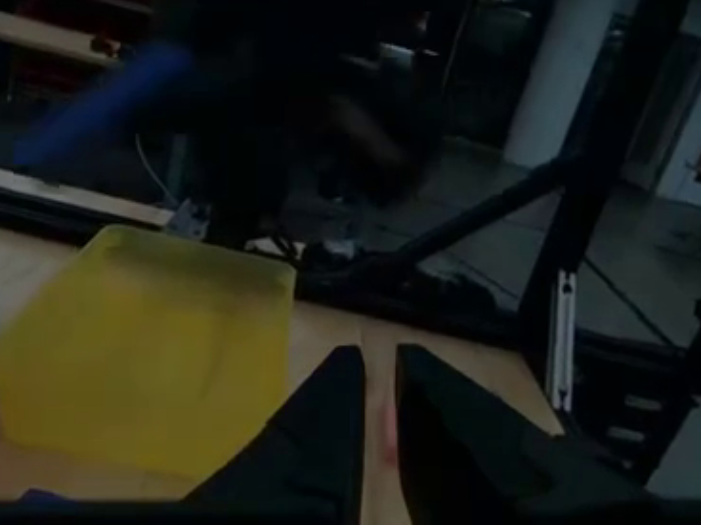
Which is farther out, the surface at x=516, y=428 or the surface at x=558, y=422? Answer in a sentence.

The surface at x=558, y=422 is the farther one.

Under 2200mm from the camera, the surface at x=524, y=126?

no

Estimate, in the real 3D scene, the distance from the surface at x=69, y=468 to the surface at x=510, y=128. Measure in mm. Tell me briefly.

Just about 4780mm.

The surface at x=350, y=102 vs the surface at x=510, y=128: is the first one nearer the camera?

yes

